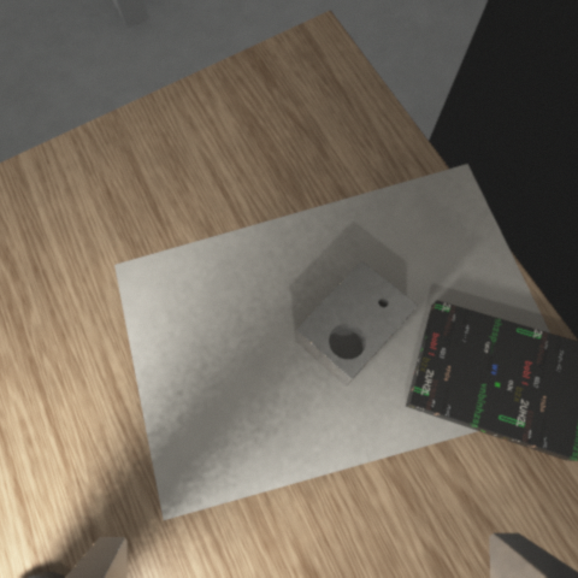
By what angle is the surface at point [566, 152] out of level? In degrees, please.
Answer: 90
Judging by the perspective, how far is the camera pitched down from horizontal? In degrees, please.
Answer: 72
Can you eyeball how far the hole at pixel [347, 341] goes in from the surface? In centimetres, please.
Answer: 2.5
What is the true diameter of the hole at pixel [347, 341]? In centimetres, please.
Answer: 3.5
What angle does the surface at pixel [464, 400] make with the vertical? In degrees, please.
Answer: 90
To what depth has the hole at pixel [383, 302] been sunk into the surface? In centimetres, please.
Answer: 1.9
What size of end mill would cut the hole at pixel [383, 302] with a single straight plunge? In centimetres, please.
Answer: 1.0
